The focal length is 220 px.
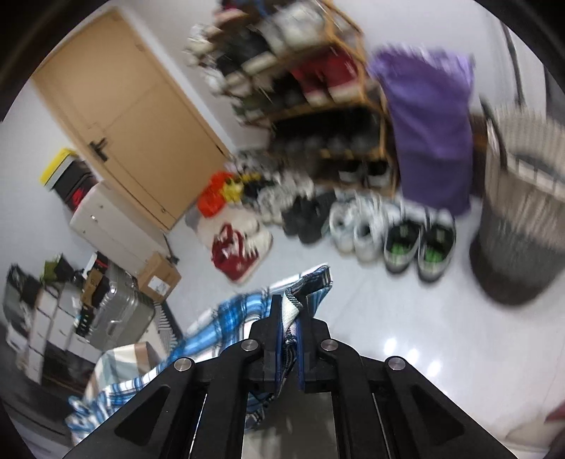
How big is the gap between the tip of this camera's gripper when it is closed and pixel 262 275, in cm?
73.4

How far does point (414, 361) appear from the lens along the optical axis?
16.51 inches

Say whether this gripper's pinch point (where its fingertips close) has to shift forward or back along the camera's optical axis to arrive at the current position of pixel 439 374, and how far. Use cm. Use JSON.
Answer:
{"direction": "forward", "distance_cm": 23.5}

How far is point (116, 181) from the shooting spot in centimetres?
118.3

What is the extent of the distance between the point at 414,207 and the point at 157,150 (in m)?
1.716

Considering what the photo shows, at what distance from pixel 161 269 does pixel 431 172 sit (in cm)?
130.6

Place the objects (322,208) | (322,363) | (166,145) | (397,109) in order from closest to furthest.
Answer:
(322,363) → (397,109) → (322,208) → (166,145)

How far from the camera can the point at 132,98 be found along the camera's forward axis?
3.336 feet

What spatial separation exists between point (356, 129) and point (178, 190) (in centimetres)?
146.5

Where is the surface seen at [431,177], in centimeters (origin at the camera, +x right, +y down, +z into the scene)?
(42.5, -20.6, 53.3)

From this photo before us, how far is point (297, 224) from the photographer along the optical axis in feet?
2.699

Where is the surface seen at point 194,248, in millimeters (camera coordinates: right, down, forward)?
(-611, 23, 1285)

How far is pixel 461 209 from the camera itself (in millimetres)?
540

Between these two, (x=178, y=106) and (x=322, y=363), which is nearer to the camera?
(x=322, y=363)

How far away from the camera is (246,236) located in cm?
96.8

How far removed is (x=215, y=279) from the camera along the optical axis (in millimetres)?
1009

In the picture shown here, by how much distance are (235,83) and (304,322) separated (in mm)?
865

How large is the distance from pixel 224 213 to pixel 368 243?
1.011 meters

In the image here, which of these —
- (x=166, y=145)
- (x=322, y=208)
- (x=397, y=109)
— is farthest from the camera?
(x=166, y=145)

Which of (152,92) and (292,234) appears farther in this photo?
(152,92)

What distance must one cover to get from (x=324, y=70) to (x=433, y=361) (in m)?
0.854

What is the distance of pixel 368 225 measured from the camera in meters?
0.637

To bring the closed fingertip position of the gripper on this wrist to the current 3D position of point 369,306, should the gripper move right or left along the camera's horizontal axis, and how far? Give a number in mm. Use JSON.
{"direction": "right", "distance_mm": 224}

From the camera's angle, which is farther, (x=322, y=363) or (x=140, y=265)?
(x=140, y=265)

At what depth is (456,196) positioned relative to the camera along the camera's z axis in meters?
0.510

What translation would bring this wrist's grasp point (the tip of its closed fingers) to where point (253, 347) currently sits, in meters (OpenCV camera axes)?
(-0.015, 0.003, -0.053)

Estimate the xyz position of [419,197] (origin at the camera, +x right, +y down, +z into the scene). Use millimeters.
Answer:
(441, -162, 638)
